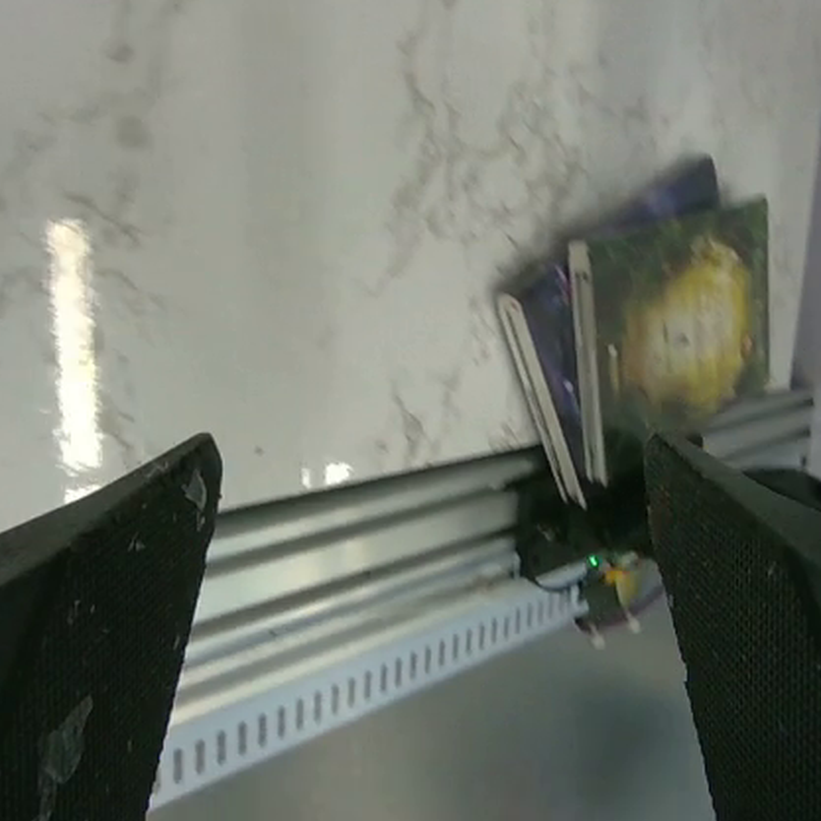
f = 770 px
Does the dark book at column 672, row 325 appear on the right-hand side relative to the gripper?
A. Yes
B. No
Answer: A. Yes
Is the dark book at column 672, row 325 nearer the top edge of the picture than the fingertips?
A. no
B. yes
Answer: B. yes
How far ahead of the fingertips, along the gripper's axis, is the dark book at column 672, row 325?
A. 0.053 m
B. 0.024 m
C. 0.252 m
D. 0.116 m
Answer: C. 0.252 m
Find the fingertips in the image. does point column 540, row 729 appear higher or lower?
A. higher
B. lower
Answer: B. lower
